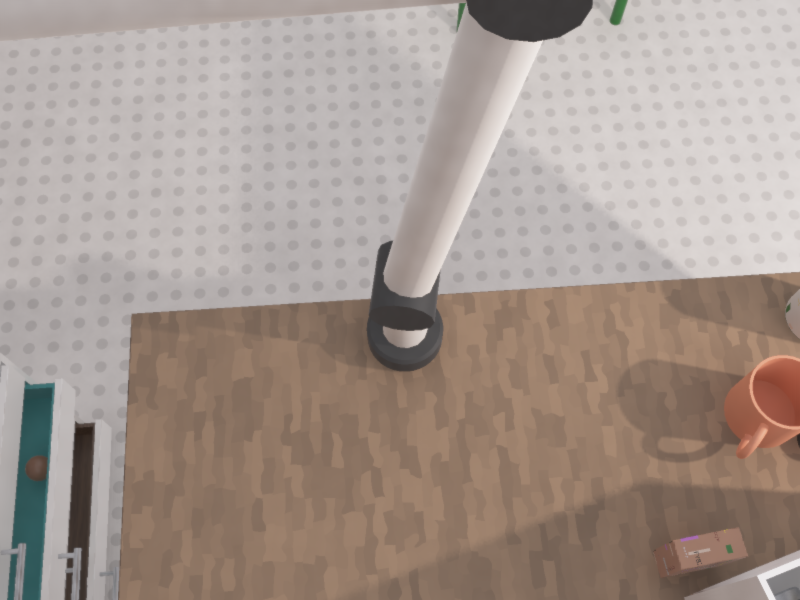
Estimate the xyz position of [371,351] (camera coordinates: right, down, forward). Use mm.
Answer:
(-34, 61, 1094)

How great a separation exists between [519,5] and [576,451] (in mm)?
664

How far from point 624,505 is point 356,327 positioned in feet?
1.223

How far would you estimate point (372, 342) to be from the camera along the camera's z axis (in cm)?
107.1

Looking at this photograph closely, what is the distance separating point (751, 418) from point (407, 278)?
42.7 cm

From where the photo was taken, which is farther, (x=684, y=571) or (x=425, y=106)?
(x=425, y=106)

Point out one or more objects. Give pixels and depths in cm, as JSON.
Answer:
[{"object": "box", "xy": [700, 552], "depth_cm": 93.3}]

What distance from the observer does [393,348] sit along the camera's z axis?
3.499 ft

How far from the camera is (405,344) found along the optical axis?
3.466 ft

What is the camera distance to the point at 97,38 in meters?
2.244

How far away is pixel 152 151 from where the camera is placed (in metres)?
2.121

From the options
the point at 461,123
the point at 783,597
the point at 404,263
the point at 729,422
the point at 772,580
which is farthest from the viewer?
the point at 729,422

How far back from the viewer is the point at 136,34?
2.249 m

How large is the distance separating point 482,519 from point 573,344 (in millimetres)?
238

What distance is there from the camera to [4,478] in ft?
4.672

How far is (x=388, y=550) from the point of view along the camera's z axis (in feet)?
3.323

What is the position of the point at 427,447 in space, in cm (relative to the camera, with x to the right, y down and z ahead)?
(3.2, 17.0, 105.7)

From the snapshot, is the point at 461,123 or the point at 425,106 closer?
the point at 461,123
